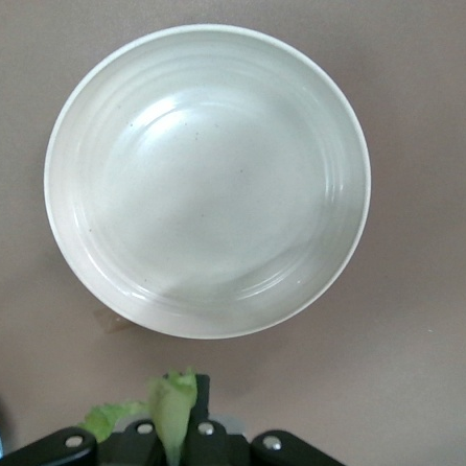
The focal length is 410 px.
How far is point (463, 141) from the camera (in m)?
0.26
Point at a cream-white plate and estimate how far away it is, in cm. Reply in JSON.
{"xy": [208, 164], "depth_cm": 25.7}
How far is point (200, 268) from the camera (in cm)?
28.8
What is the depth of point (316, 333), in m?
0.33
